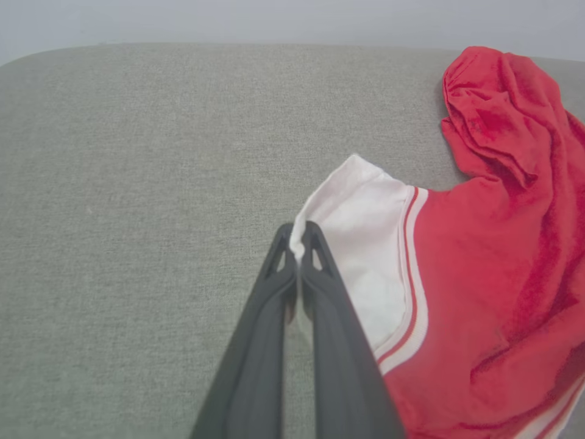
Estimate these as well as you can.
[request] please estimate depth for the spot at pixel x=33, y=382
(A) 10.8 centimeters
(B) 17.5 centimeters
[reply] B
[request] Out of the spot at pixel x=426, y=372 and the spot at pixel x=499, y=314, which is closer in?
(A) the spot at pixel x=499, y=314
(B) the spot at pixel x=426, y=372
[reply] B
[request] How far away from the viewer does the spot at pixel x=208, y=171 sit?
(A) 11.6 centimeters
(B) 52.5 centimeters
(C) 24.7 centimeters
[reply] C
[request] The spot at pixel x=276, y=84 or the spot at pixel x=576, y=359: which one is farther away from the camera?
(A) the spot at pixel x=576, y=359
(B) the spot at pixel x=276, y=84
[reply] B
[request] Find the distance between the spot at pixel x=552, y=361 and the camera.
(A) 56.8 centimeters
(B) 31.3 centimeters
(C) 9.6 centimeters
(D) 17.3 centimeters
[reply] D
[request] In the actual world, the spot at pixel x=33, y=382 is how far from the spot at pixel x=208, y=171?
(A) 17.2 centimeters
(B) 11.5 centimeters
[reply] A
